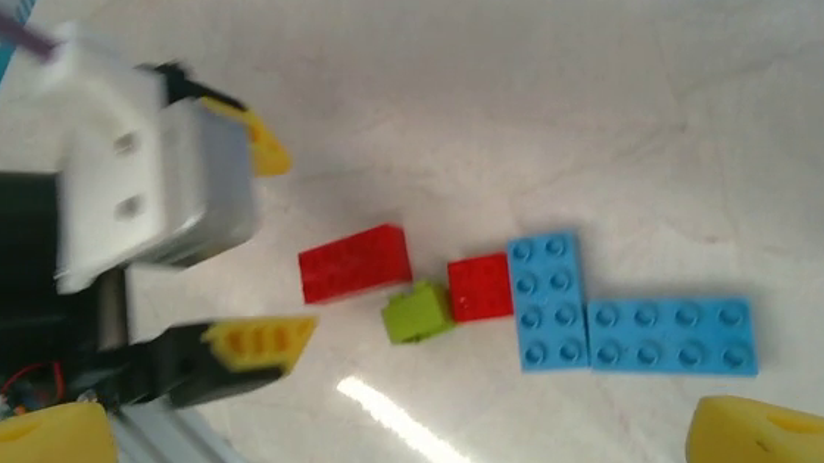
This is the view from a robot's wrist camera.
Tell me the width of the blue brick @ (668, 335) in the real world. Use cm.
About 3 cm

